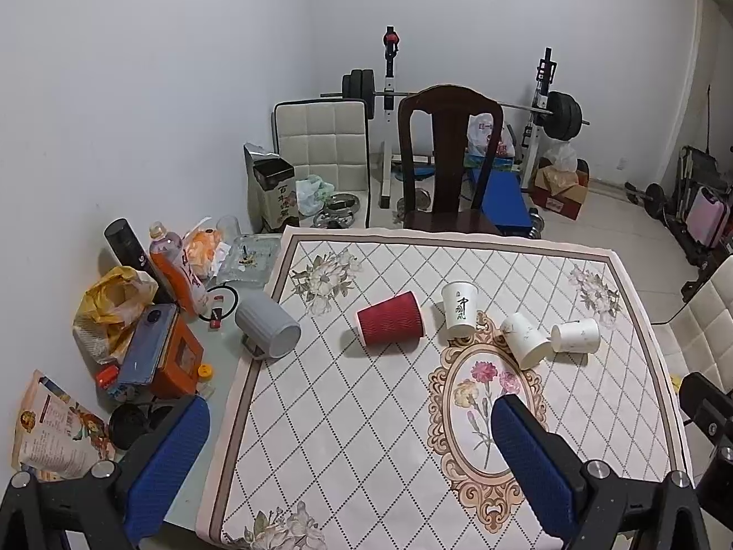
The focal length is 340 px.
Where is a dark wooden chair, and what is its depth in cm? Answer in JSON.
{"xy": [449, 157], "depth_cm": 122.9}
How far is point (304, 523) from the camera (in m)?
0.412
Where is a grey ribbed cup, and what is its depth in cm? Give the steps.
Pixel: (268, 330)
Edge pixels: (240, 302), (292, 350)
Span in the image = √((292 - 240)² + (350 - 302)²) = 71 px
Physical span ≈ 12.5 cm
Distance from the camera = focal length × physical span / span in the image = 340 × 12.5 / 71 = 59.9 cm
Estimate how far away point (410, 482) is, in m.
0.448
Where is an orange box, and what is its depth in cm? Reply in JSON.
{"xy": [173, 358], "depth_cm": 50.1}
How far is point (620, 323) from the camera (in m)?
0.592
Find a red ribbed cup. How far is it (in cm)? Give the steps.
Pixel: (390, 319)
Edge pixels: (361, 333), (420, 313)
Span in the image = √((420 - 361)² + (333 - 313)²) = 62 px
Physical span ≈ 10.5 cm
Distance from the camera = focal length × physical span / span in the image = 340 × 10.5 / 62 = 57.6 cm
